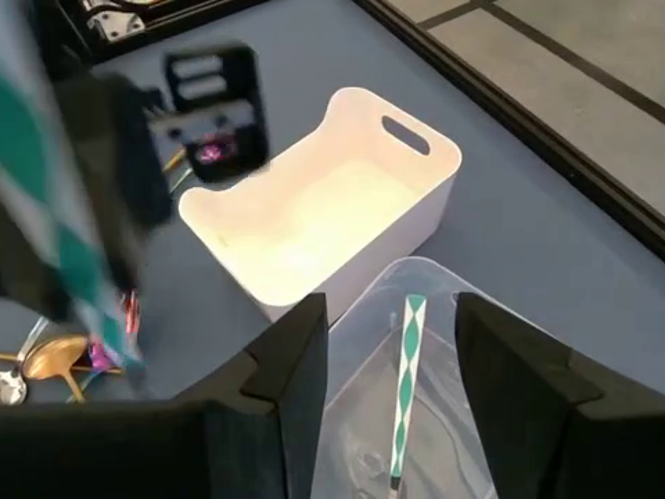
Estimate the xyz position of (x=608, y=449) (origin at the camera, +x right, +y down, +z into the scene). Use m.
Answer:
(0.033, 0.024, 0.052)

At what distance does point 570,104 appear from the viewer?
1691mm

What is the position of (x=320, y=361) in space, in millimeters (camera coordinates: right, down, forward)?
(-2, 22, 90)

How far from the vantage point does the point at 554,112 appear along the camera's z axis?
1669mm

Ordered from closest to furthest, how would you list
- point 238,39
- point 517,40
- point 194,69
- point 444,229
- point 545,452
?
point 545,452
point 194,69
point 444,229
point 238,39
point 517,40

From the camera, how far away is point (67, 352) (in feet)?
1.171

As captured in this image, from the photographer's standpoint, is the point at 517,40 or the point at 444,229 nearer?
the point at 444,229

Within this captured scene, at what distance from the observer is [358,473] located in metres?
0.297

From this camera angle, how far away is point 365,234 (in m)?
0.408

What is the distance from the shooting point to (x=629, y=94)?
1691 millimetres

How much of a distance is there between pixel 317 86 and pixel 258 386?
52.8 centimetres

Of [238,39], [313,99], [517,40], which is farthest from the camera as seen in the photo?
[517,40]

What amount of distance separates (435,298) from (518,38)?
81.87 inches

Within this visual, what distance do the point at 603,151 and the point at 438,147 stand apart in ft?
4.853

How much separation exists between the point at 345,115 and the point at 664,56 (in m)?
2.077

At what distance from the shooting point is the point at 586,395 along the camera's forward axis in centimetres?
6.0

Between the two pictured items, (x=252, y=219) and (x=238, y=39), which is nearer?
(x=252, y=219)

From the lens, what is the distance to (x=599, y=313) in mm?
344

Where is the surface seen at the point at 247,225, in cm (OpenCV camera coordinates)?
(-7.9, -2.3, 42.0)

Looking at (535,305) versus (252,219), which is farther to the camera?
(252,219)

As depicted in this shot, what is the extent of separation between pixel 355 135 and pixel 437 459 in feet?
0.939

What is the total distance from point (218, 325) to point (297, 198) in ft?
0.458

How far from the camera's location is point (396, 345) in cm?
34.6
